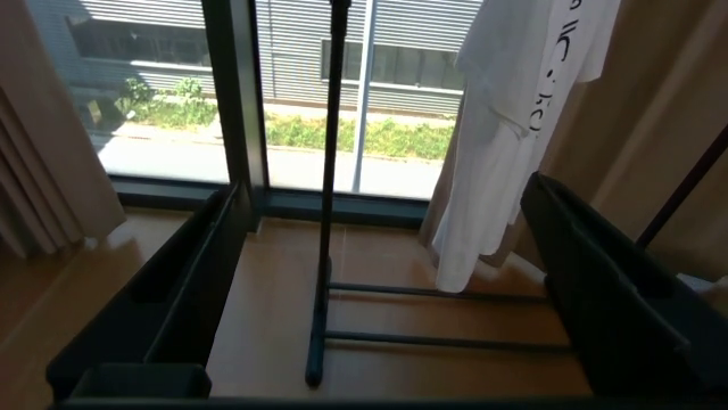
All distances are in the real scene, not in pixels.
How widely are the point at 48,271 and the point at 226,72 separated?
2.836 feet

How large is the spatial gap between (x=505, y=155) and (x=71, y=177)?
112.8 centimetres

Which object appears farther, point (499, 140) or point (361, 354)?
point (361, 354)

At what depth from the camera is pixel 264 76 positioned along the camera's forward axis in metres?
1.196

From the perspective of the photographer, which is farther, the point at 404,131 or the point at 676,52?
the point at 404,131

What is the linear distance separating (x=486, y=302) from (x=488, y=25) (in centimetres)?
94.7

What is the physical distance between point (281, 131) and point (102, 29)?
1.937 ft

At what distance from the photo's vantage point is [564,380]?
1.002 m

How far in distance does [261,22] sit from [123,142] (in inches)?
25.93

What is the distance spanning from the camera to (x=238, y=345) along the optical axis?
101.9 centimetres

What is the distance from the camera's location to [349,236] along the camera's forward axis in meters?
1.483

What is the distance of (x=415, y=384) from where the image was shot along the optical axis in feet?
3.164

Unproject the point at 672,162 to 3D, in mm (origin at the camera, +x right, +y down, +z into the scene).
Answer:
(848, -116, 1001)

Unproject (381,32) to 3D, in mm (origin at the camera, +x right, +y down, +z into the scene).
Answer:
(64, -521, 1121)

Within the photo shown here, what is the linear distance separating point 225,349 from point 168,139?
74.3 centimetres

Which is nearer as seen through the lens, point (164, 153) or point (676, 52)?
point (676, 52)

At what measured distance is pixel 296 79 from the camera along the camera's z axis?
120.5 cm

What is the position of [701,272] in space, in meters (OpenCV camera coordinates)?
(1.107, 0.220, 1.198)

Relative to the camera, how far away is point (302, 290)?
1.216m

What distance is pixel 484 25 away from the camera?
0.527m

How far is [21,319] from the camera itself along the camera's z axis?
1.019 meters

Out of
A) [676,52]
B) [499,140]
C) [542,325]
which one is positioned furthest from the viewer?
[542,325]

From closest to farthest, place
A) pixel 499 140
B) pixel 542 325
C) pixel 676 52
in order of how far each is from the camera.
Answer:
pixel 499 140, pixel 676 52, pixel 542 325
